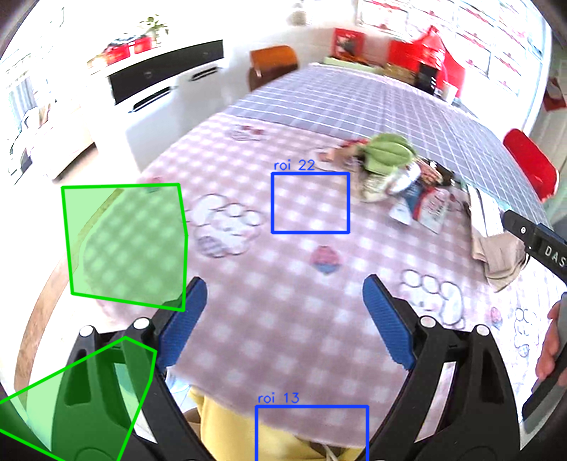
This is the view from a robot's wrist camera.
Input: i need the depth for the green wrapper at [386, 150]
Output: 9.5 in.
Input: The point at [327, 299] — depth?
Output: 6.1 in.
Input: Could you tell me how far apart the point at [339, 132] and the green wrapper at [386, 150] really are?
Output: 4.1 in.
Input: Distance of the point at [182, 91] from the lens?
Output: 37.6 in.
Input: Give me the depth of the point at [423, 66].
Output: 24.8 in.
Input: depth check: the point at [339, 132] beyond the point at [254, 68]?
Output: No.
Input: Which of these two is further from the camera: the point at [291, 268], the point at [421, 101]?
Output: The point at [421, 101].
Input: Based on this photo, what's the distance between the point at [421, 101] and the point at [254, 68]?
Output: 22.8 in.
